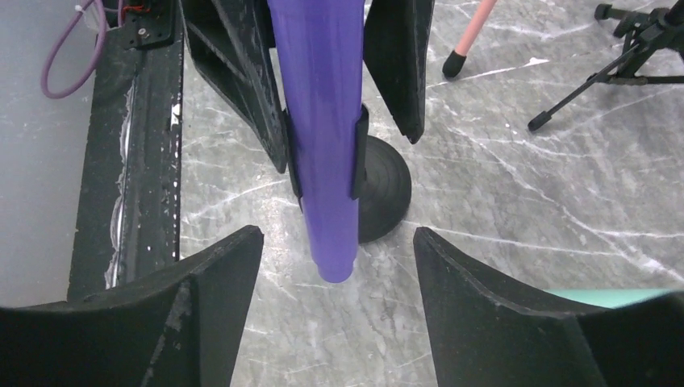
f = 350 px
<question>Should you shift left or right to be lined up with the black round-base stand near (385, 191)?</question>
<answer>right</answer>
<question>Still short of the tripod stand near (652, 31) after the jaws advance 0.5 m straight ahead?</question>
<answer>No</answer>
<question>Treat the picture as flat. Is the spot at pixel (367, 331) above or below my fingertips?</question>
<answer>Below</answer>
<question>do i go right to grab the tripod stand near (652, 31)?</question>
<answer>Yes</answer>
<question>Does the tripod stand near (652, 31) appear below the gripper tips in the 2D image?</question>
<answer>No</answer>
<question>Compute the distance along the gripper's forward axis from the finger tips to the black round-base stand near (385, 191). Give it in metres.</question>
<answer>0.139</answer>
